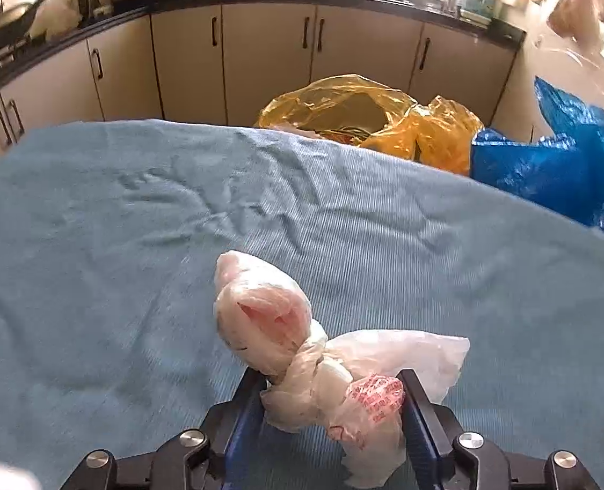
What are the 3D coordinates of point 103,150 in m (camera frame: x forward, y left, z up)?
(0.258, 0.185, 0.093)

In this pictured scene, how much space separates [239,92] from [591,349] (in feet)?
4.623

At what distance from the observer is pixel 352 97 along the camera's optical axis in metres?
0.662

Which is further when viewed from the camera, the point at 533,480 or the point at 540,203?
the point at 540,203

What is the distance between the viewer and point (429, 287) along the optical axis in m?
0.169

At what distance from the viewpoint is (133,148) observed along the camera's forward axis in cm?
25.7

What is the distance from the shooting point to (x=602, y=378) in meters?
0.126

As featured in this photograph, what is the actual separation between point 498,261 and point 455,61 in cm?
108.4

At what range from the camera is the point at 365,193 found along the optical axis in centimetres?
21.9

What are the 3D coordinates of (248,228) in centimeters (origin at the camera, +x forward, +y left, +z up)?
(19.2, 3.1, 1.0)

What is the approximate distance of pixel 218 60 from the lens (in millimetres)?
1180

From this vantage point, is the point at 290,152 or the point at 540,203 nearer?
the point at 290,152

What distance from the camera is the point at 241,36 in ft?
3.566

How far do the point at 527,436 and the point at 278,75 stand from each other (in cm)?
132.7

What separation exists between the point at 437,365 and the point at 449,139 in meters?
0.486

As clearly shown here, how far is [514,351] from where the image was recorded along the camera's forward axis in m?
0.142

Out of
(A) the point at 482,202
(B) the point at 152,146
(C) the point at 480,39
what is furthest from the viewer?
(C) the point at 480,39

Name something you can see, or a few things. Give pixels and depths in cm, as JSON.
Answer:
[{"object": "knotted plastic bag", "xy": [317, 364], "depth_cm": 10.0}]
